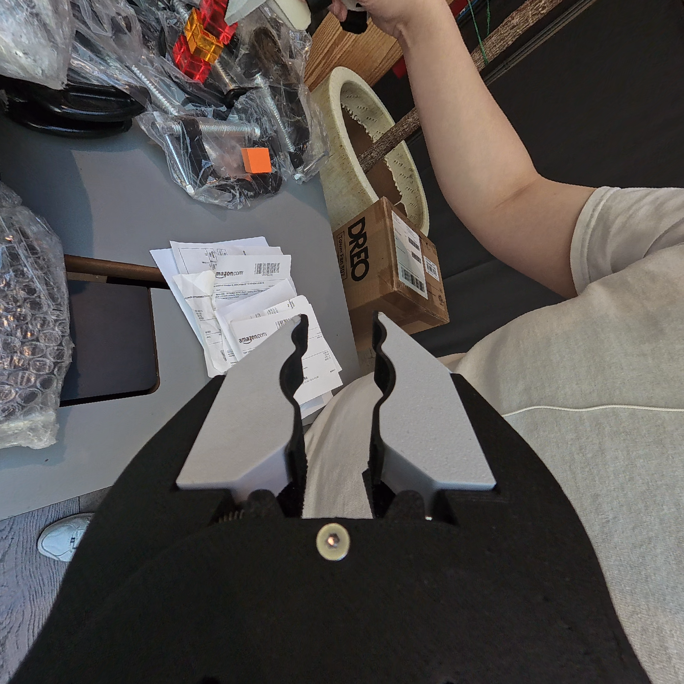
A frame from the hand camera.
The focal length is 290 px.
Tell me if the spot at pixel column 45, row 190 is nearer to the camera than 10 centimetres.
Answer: No
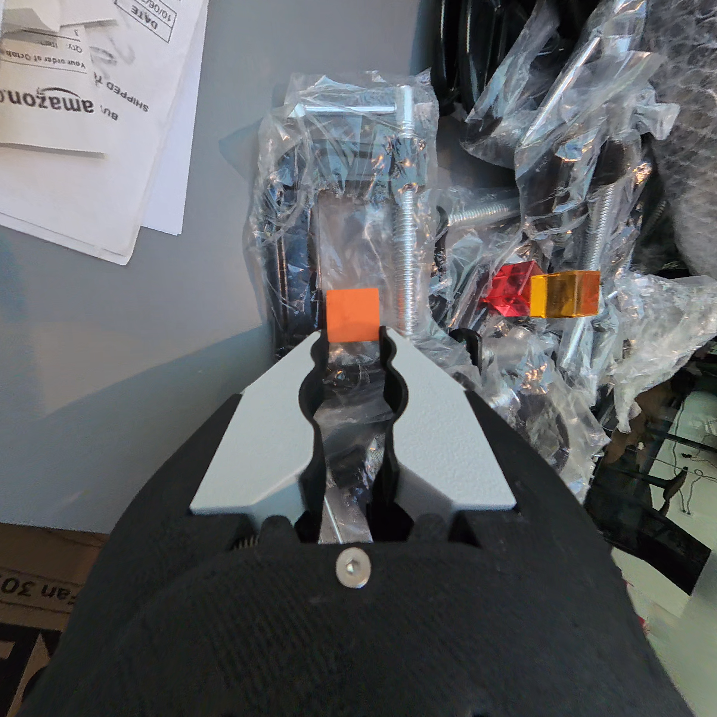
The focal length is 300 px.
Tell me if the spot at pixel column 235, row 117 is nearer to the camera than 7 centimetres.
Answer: No
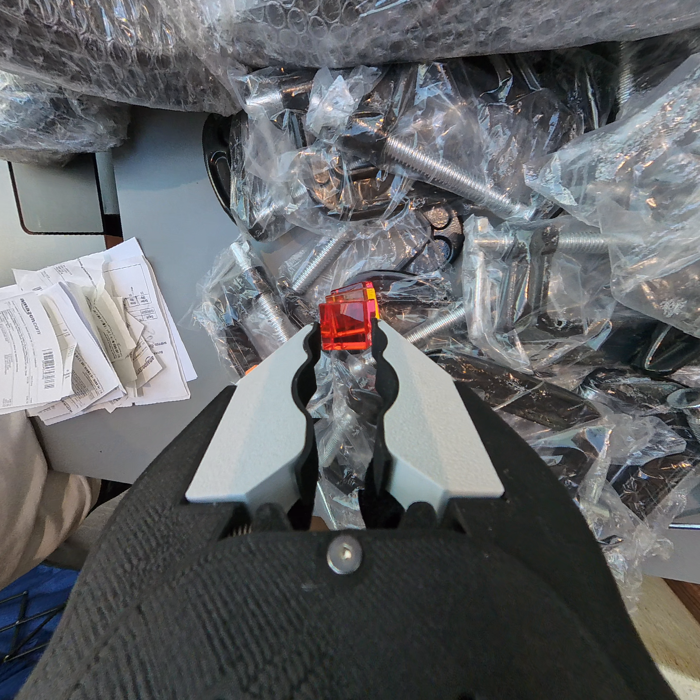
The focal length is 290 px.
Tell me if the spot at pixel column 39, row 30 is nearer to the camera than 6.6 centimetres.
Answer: No
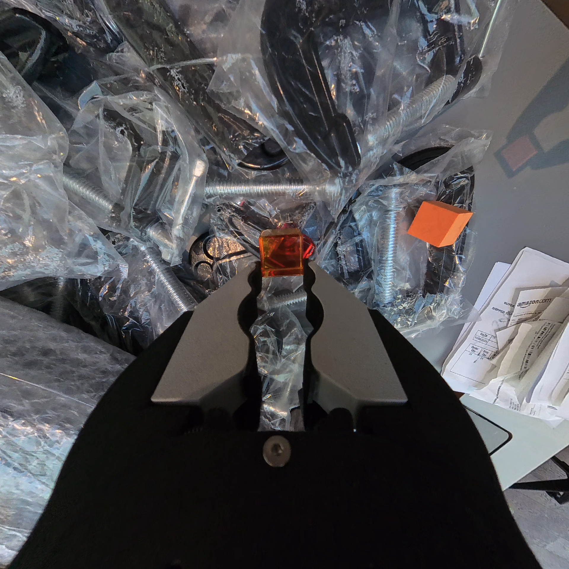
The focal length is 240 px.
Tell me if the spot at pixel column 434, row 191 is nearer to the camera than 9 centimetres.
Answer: No
